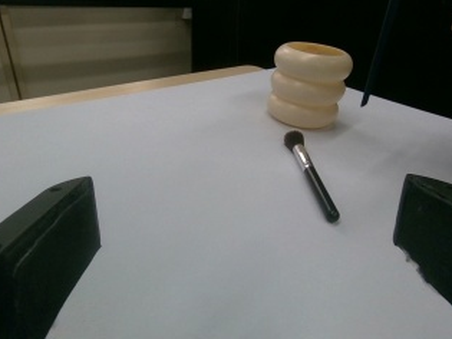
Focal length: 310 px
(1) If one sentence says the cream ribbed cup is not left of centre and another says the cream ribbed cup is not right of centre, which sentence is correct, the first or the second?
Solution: the first
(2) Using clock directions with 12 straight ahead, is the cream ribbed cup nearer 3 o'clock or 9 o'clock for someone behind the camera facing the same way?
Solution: 3 o'clock
